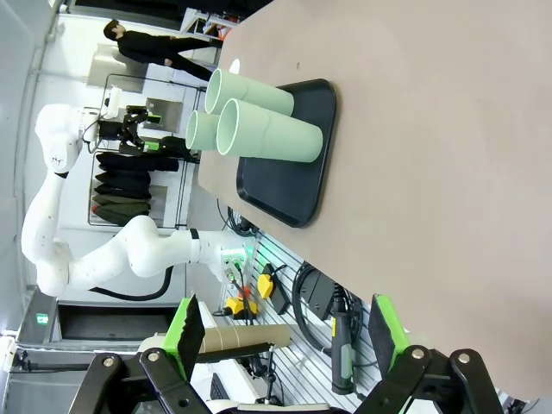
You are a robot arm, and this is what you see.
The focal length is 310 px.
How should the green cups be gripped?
Grip one cup gently around its sides so it isn't crushed or knocked into the others.

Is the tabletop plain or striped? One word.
Plain

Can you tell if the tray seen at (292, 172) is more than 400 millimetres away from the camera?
Yes

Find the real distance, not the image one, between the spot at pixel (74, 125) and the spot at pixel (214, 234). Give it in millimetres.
562

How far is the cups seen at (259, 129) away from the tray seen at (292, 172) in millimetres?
165

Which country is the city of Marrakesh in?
Marrakesh is in Morocco.

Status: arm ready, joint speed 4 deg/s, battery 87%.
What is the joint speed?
The joint speed is 4 deg/s.

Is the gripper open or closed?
The gripper is open, with a wide gap between its fingers.

